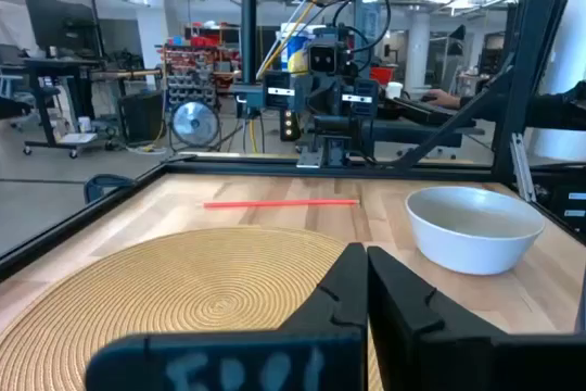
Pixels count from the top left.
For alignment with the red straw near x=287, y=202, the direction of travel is left.
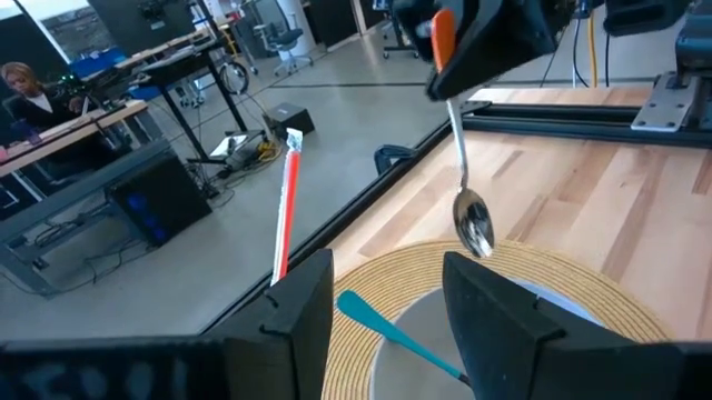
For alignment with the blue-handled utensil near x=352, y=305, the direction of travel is left.
